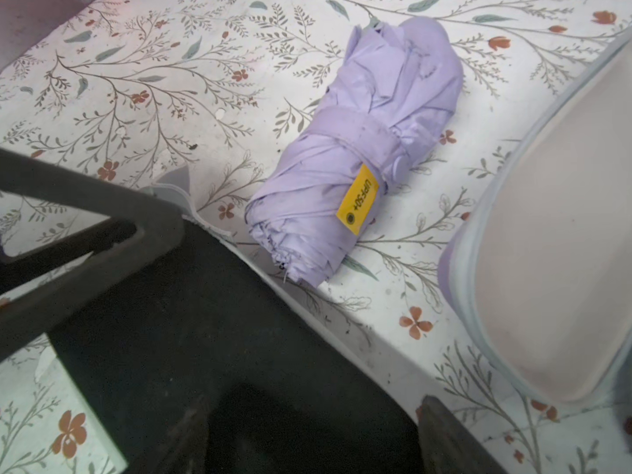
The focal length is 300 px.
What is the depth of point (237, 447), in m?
0.10
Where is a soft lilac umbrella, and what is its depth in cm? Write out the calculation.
Position in the image: (385, 110)
Edges: (312, 119), (405, 176)
Apparent size = √((405 - 312)² + (176 - 119)²) = 109 px
Real size ≈ 5.6 cm
Distance = focal length × real size / apparent size = 300 × 5.6 / 109 = 15.4 cm
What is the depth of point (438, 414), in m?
0.08
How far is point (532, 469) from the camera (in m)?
0.12
